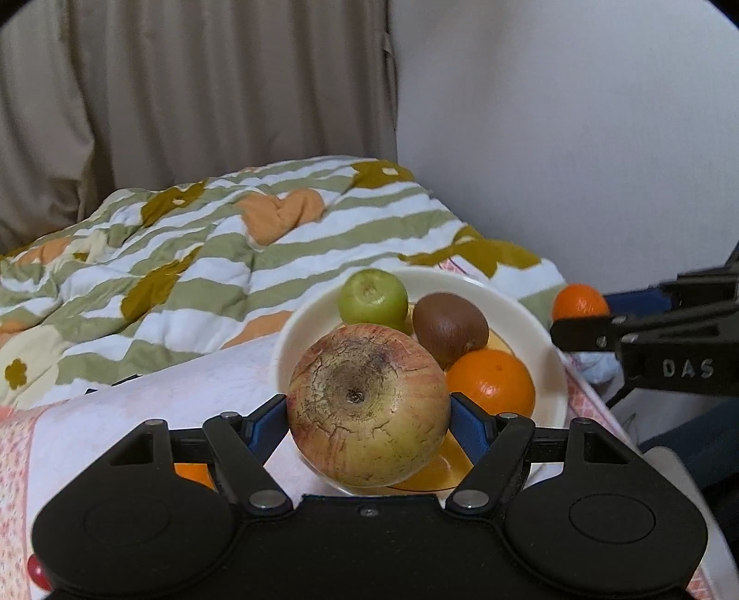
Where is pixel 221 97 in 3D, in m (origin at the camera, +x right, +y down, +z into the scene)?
(-0.514, -0.788, 0.935)

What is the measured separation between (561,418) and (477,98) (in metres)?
0.863

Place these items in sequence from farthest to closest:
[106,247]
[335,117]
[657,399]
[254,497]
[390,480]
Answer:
[335,117]
[106,247]
[657,399]
[390,480]
[254,497]

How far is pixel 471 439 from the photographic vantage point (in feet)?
0.372

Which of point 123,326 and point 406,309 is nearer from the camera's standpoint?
point 406,309

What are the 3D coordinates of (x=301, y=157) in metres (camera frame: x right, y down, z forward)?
(-0.266, -0.657, 1.246)

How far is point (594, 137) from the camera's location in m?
0.490

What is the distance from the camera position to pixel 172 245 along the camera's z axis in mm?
704

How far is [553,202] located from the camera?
66.5cm

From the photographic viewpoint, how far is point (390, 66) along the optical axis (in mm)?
965

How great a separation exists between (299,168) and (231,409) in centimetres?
99.1

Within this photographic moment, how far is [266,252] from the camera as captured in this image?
2.314 feet

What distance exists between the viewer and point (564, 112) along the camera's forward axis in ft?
1.728

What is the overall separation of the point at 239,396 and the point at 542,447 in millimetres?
210

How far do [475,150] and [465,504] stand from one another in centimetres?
96.5

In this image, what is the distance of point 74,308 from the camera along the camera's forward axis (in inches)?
21.74

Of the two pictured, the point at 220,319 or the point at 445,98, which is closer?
the point at 220,319

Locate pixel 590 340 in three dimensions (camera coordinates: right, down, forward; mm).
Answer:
(101, 8, 134)

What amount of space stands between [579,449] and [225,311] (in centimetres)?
56.1

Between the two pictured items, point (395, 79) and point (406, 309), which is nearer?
point (406, 309)

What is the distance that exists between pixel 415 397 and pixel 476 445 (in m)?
0.029

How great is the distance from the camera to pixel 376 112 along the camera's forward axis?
1.130 meters

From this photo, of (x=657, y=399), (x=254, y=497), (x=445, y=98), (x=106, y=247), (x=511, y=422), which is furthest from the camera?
(x=445, y=98)
